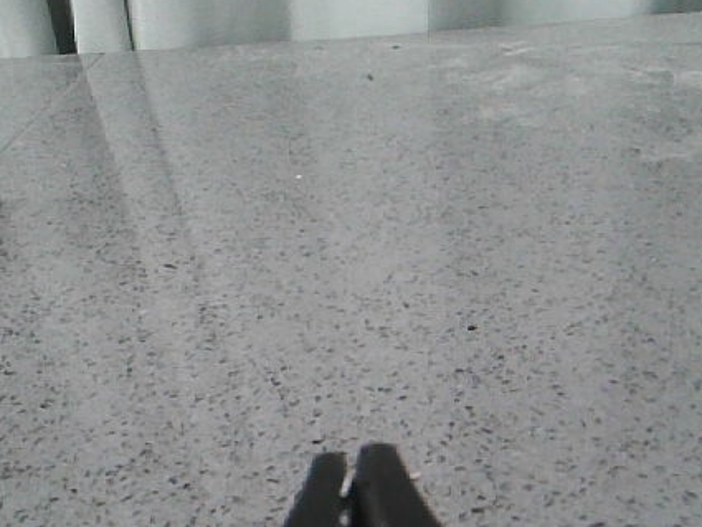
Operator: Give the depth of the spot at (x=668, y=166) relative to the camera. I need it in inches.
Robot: 14.9 inches
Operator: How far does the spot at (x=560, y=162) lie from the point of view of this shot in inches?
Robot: 15.4 inches
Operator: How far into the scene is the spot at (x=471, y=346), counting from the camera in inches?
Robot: 10.3 inches
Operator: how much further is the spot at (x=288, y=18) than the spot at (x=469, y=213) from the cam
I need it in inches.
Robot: 11.4 inches
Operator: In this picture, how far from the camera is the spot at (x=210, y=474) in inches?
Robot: 8.6 inches
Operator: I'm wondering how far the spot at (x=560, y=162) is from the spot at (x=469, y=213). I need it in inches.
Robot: 2.8 inches
